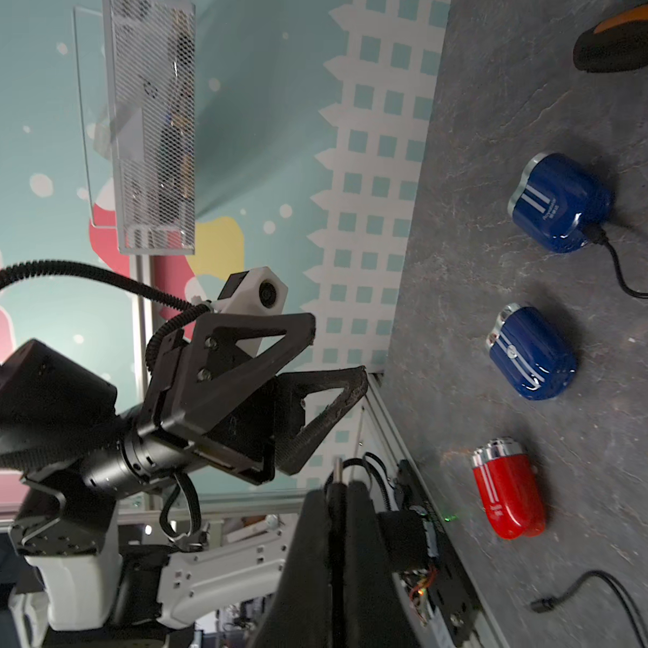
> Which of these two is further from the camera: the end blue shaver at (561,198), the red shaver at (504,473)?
the red shaver
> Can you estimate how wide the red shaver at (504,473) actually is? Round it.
5 cm
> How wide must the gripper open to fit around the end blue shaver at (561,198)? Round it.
6 cm
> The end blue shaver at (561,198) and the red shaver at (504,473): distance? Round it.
21 cm
